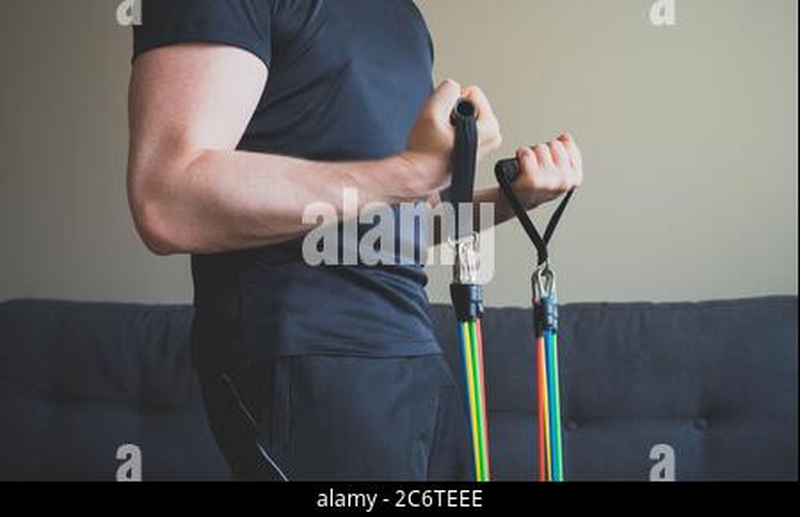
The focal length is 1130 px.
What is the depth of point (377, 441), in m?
1.157
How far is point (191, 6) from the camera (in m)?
1.077
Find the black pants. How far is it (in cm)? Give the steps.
Pixel: (340, 420)
Edge pixels: (208, 413), (468, 430)
Apparent span = √((468 − 208)² + (430 − 413)²) = 261 px
True span ≈ 26.5 cm
Depth = focal length × true span ÷ apparent span = 1130 × 26.5 ÷ 261 = 114.7 cm
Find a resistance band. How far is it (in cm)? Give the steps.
Pixel: (468, 285)
Edge pixels: (461, 103), (479, 480)
Apparent span = √((479 − 461)² + (480 − 103)²) = 377 px
True span ≈ 35.7 cm
Depth = focal length × true span ÷ apparent span = 1130 × 35.7 ÷ 377 = 107.0 cm
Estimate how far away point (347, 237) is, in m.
1.201
